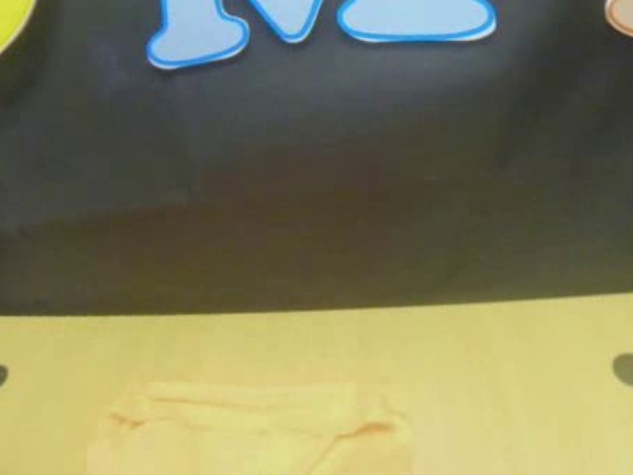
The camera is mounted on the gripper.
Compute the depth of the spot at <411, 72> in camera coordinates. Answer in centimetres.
46.0 cm
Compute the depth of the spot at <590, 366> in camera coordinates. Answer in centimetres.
49.0 cm
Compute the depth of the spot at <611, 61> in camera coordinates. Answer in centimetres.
41.4 cm
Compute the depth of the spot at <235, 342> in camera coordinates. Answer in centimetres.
62.9 cm
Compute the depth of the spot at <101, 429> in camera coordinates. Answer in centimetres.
49.2 cm
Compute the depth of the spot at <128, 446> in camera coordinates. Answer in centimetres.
45.9 cm
